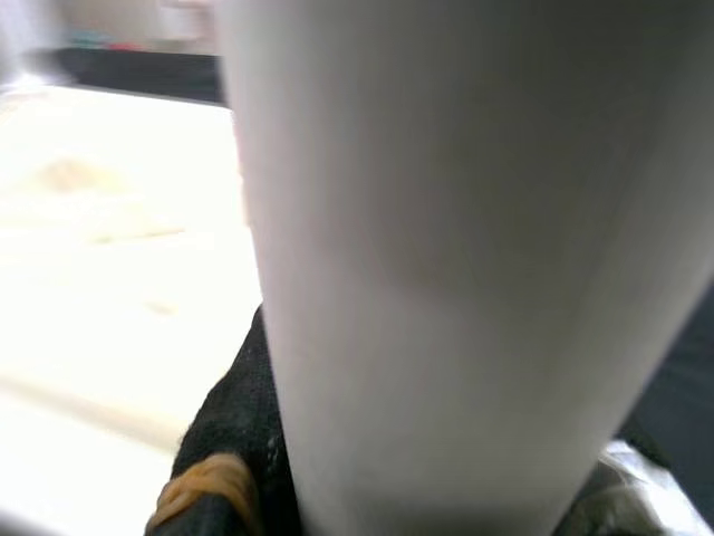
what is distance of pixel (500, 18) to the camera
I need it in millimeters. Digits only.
47
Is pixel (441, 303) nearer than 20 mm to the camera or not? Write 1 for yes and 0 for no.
0
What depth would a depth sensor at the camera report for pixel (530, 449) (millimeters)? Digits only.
66
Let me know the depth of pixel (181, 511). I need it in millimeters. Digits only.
60
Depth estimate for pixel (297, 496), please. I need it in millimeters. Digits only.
66
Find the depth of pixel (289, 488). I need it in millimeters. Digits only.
65
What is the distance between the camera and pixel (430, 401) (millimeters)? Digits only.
62
